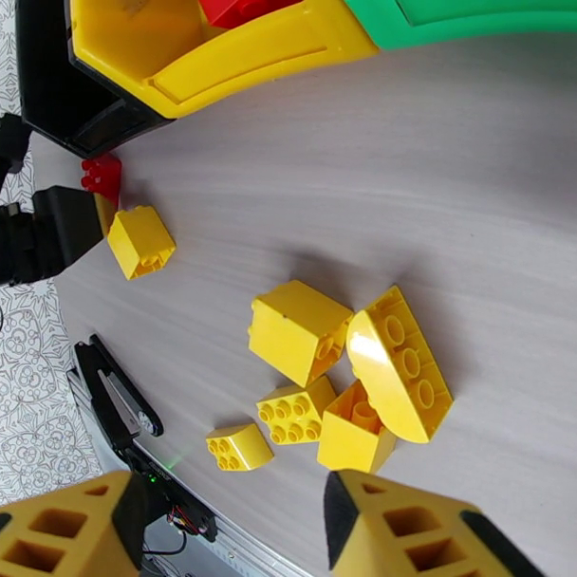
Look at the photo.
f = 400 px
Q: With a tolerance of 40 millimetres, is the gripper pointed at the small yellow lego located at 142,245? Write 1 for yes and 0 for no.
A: 0
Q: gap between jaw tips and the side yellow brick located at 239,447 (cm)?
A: 20.0 centimetres in a straight line.
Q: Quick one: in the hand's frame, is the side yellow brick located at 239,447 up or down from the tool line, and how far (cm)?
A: You'd move 14.3 centimetres down.
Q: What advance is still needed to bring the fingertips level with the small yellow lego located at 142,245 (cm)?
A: Approx. 19.9 centimetres.
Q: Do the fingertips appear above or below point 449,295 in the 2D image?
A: In the 2D image, the fingertips are below point 449,295.
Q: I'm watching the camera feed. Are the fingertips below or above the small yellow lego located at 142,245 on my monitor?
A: The fingertips appear below the small yellow lego located at 142,245 in the picture.
